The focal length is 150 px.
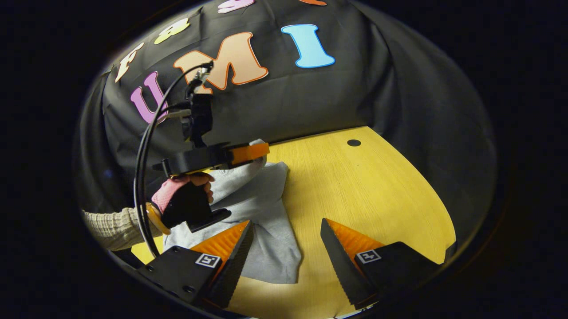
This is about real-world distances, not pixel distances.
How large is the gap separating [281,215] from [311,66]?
612 millimetres

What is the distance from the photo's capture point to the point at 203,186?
0.617 feet

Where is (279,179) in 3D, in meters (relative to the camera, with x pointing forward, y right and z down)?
(0.411, -0.013, 0.052)

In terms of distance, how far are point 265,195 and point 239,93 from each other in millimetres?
460

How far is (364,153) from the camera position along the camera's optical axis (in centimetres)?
42.7

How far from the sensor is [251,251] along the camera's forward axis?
241mm

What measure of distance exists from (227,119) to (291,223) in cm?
52.8

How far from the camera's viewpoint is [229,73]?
43.6 centimetres

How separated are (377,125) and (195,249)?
2.725 feet

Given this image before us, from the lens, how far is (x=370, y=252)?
0.210 ft

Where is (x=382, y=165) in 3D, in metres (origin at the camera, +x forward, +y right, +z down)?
(0.360, 0.299, 0.009)

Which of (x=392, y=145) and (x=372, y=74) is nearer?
(x=372, y=74)

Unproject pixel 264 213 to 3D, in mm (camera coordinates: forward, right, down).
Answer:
(307, -45, 132)

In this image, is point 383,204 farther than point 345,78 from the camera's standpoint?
No

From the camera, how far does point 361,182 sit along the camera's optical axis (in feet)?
1.095

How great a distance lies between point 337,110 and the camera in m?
0.549

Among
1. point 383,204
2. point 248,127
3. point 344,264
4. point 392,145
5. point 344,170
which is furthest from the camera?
point 392,145

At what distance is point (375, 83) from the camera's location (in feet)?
1.567

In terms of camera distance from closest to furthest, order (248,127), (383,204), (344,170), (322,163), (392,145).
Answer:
1. (383,204)
2. (344,170)
3. (322,163)
4. (248,127)
5. (392,145)

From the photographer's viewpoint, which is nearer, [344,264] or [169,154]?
[344,264]

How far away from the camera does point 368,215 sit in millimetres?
251

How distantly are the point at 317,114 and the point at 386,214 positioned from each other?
1.619 ft

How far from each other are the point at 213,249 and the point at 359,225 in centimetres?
27.2
